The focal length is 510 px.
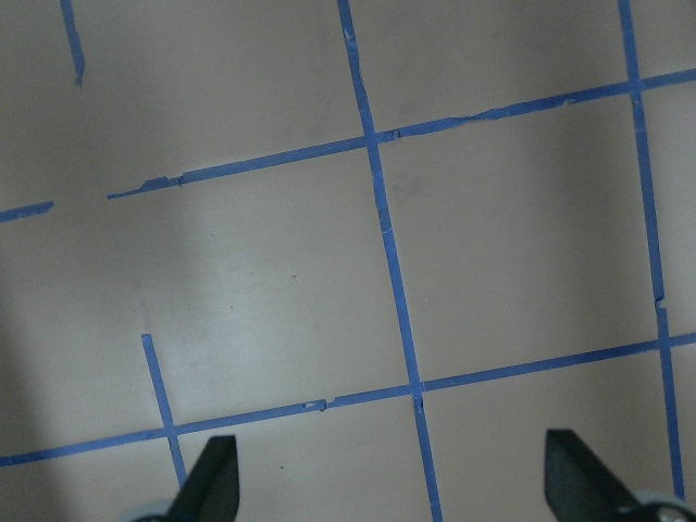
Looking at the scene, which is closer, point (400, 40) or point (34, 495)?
point (400, 40)

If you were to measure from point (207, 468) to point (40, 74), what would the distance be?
1.546 feet

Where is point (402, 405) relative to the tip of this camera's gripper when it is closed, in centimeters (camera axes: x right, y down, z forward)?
(4.0, 8.3, 33.3)

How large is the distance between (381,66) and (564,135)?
0.176m

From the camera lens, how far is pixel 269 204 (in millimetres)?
470

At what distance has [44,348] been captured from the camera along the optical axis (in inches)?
19.51

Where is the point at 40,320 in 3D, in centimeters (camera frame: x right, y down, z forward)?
(-30.2, 5.8, 49.2)

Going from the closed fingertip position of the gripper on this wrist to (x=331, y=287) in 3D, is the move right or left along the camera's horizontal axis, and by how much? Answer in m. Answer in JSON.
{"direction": "left", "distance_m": 0.030}

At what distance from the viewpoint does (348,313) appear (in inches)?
18.97

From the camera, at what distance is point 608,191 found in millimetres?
460

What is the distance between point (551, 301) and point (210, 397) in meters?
0.341

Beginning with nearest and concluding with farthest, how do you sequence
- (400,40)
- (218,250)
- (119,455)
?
1. (400,40)
2. (218,250)
3. (119,455)

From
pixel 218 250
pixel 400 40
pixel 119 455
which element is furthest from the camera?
pixel 119 455

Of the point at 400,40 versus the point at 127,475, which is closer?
the point at 400,40

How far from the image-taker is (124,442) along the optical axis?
1.662ft

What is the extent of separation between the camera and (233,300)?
48.3cm

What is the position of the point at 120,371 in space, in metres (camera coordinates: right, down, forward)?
(-0.226, 0.108, 0.496)

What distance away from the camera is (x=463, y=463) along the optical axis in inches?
19.70

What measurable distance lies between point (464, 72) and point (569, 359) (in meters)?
0.285

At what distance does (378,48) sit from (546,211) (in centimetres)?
21.1

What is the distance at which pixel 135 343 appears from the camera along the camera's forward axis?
49.2 cm

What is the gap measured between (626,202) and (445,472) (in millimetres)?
310

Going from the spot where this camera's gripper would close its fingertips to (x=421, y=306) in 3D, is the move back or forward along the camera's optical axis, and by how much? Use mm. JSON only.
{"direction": "forward", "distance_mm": 319}

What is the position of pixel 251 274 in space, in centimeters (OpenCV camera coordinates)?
(-9.3, 1.3, 47.9)

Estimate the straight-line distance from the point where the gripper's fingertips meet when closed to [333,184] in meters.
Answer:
0.332

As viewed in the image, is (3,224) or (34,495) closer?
(3,224)

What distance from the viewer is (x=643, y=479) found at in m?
0.498
